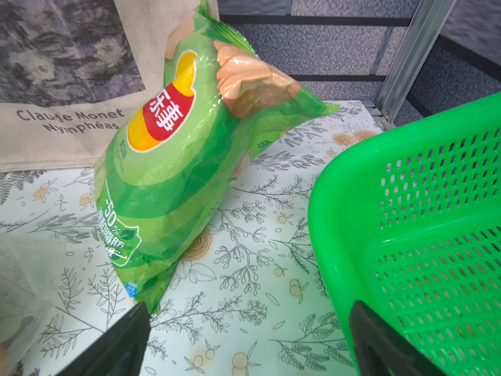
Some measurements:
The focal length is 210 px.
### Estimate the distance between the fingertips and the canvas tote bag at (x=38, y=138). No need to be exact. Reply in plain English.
Around 32 cm, I'd say.

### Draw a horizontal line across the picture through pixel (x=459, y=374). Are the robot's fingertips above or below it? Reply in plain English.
The robot's fingertips appear above pixel (x=459, y=374) in the picture.

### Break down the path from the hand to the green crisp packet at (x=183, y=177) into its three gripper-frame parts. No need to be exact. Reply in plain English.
I'd say 4 cm to the left, 3 cm up and 7 cm forward.

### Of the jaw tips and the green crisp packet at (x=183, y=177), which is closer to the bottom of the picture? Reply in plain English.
The jaw tips are nearer the bottom of the picture than the green crisp packet at (x=183, y=177).

